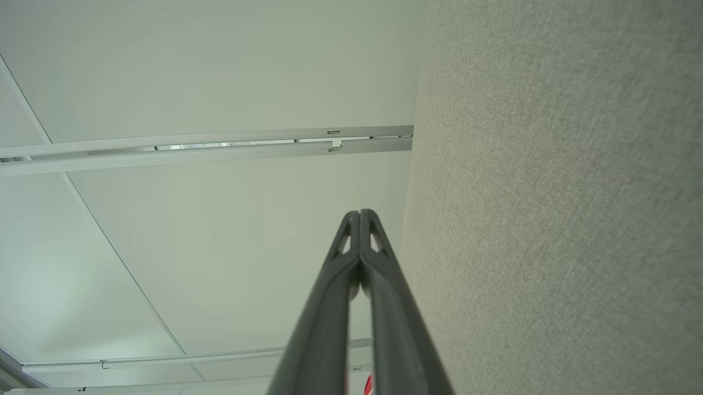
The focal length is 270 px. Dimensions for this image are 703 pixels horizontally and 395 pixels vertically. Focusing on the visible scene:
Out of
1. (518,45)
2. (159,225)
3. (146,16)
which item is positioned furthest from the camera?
(159,225)

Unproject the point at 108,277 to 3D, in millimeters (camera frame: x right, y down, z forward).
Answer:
(-792, 268, 854)

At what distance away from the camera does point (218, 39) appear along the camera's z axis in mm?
617

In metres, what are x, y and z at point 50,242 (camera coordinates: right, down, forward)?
(-0.922, 0.143, 0.782)

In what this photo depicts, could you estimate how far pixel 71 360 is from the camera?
1058 millimetres

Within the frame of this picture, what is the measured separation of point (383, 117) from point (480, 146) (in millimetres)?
555

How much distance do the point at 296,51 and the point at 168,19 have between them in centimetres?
28.7

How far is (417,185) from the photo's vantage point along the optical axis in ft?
1.316

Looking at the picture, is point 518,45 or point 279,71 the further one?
point 279,71

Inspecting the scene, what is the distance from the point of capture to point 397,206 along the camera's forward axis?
0.879 m

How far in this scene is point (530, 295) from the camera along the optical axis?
0.589 feet

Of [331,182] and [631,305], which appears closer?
[631,305]

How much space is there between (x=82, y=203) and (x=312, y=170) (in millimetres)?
658

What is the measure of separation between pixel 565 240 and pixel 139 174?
2.980 ft

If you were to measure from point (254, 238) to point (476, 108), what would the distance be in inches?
31.05

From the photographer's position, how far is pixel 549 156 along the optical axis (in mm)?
159

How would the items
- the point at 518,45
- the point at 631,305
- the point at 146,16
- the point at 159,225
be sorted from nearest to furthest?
1. the point at 631,305
2. the point at 518,45
3. the point at 146,16
4. the point at 159,225

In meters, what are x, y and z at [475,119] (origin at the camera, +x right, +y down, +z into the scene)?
(0.108, -0.066, 0.234)

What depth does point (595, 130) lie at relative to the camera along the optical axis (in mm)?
130

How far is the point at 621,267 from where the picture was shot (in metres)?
0.122

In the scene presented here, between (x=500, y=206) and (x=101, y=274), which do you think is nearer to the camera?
(x=500, y=206)

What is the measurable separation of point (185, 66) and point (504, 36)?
701 mm

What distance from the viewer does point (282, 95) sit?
2.265 feet
